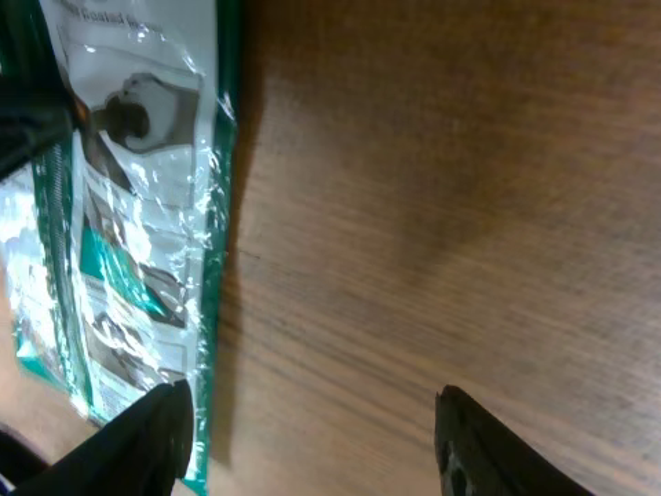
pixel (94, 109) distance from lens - 12.1 cm
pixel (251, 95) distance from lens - 11.3 cm
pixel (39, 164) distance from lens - 15.1 cm
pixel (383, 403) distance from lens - 14.4 cm
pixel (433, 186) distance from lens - 10.2 cm
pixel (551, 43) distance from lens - 8.0 cm
